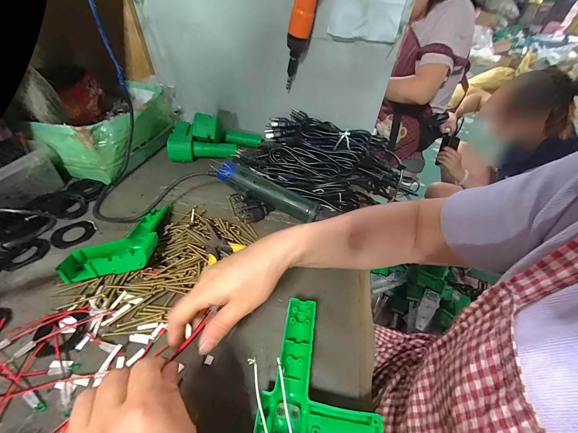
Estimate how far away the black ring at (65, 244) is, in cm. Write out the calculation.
Edge pixels: (50, 243), (95, 226)
Actual size across the view ≈ 8.0 cm
Apparent size = √((95 - 50)² + (243 - 226)²) = 48 px
Focal length ≈ 250 px
Distance = focal length · actual size / apparent size = 250 · 8.0 / 48 = 41.7 cm
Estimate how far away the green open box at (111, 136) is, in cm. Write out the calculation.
Edge pixels: (35, 140), (162, 88)
Actual size across the view ≈ 30.9 cm
Apparent size = √((162 - 35)² + (140 - 88)²) = 137 px
Distance = focal length · actual size / apparent size = 250 · 30.9 / 137 = 56.4 cm
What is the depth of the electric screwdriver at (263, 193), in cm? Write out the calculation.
Edge pixels: (219, 167), (316, 217)
Actual size across the view ≈ 19.8 cm
Apparent size = √((316 - 219)² + (217 - 167)²) = 109 px
Distance = focal length · actual size / apparent size = 250 · 19.8 / 109 = 45.4 cm
